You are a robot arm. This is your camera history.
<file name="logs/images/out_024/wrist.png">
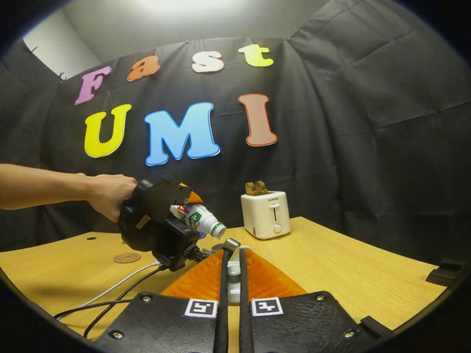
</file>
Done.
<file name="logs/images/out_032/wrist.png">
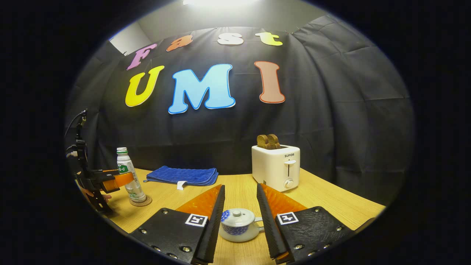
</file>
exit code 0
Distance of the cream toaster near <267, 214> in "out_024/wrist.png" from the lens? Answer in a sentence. The distance between the lens and the cream toaster near <267, 214> in "out_024/wrist.png" is 21.7 inches.
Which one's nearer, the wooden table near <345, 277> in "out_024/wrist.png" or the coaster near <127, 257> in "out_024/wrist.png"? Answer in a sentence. Between the wooden table near <345, 277> in "out_024/wrist.png" and the coaster near <127, 257> in "out_024/wrist.png", the one more in the foreground is the wooden table.
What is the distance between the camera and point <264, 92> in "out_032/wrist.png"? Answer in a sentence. The camera is separated from point <264, 92> in "out_032/wrist.png" by 23.2 inches.
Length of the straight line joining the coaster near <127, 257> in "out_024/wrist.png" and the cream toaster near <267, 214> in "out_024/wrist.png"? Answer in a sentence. As the crow flies, the coaster near <127, 257> in "out_024/wrist.png" to the cream toaster near <267, 214> in "out_024/wrist.png" is 18.8 inches.
